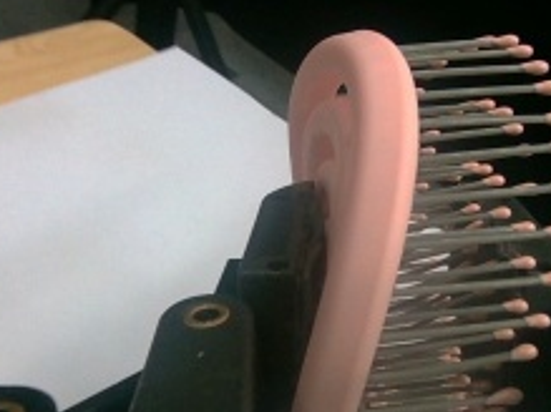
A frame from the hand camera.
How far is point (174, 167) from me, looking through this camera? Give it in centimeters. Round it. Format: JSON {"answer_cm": 43}
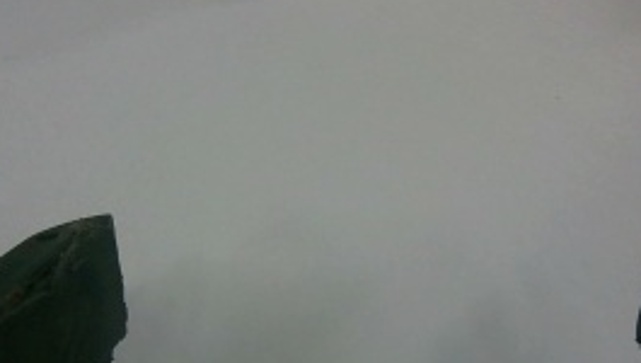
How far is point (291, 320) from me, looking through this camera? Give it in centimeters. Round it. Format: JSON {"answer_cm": 14}
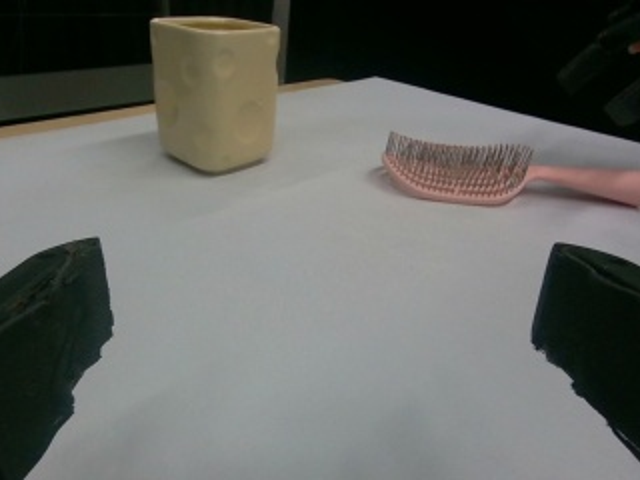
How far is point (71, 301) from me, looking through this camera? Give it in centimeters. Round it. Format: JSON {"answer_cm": 7}
